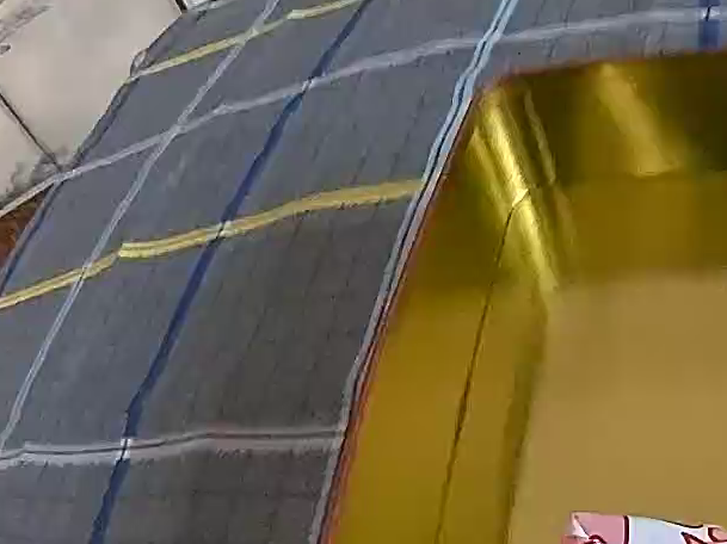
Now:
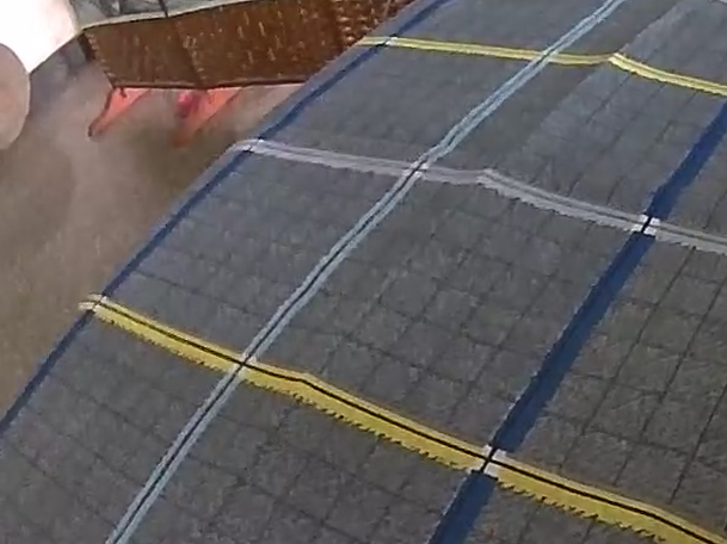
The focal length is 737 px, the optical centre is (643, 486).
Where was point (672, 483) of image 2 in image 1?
out of view
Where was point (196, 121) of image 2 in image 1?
hidden
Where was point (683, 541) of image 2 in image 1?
out of view
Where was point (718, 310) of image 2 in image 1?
[163, 528]
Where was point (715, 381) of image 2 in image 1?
out of view
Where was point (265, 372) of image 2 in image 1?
out of view
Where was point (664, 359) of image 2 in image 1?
out of view
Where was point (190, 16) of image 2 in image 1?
out of view
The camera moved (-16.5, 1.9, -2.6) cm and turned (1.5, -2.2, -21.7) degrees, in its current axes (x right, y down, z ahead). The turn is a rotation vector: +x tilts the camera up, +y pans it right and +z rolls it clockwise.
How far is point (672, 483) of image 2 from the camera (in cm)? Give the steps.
Match in image 1: out of view, so can't triangulate
Depth by eye ≈ 20.0 cm
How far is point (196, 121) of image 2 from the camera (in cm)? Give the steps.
Match in image 1: hidden, so can't triangulate
Depth by eye ≈ 146.7 cm
